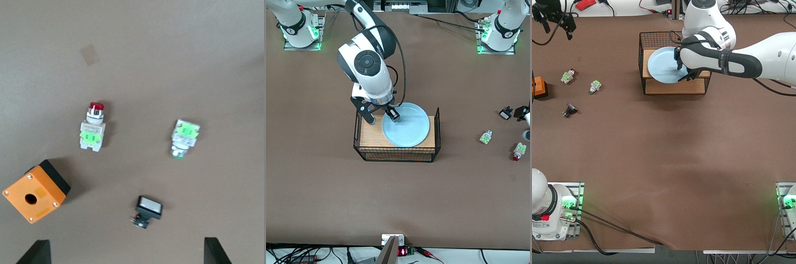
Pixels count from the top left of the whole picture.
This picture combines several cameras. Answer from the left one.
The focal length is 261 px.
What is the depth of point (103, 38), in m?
0.42
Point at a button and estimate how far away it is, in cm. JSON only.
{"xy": [92, 127], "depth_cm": 43.9}
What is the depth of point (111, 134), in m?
0.47
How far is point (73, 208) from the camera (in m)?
0.53
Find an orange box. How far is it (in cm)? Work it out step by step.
Position in the image: (36, 191)
Edges: (24, 175), (52, 211)
Span in the image = sqrt((52 - 24)^2 + (211 - 175)^2) = 46 px
True span: about 7.9 cm
Distance from the camera = focal length * true span / span in the image = 261 * 7.9 / 46 = 44.8 cm
